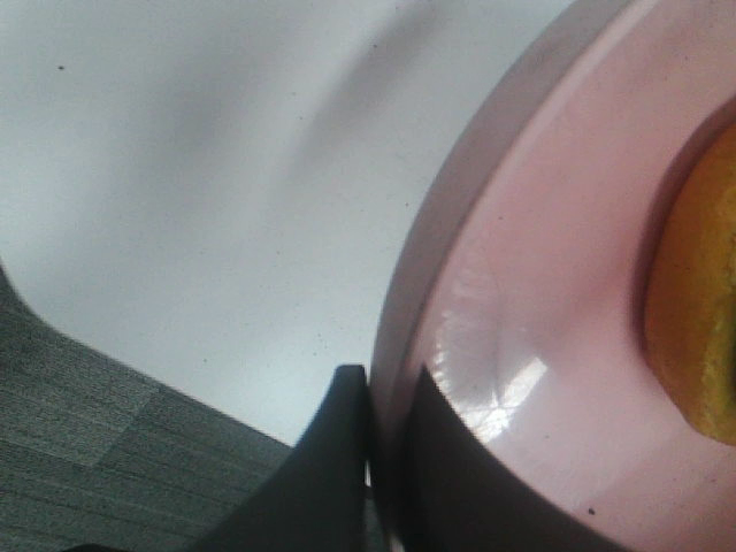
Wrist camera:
* **the burger at (696, 323) z distance from camera (inches):** 5.2
* **estimated depth of point (351, 156) (inches):** 8.5
* **d(the burger at (696, 323), point (710, 186)) (inches):** 1.2
